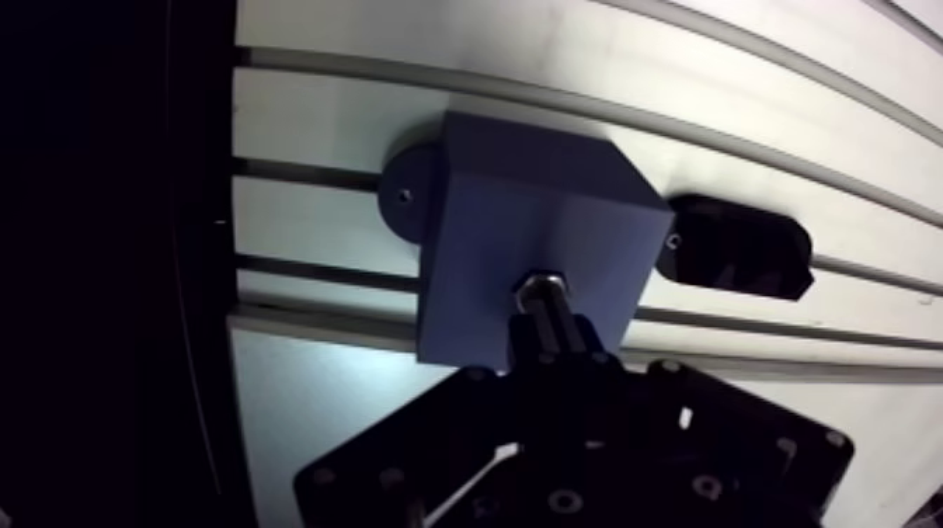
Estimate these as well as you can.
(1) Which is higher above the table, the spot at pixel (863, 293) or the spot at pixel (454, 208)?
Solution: the spot at pixel (454, 208)
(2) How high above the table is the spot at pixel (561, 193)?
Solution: 69 mm
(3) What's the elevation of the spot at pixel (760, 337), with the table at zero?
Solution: 0 mm
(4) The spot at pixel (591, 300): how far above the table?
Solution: 70 mm
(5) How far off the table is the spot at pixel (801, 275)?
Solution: 34 mm
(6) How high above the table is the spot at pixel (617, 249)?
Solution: 70 mm
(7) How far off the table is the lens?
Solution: 217 mm
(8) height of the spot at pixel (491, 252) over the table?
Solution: 70 mm
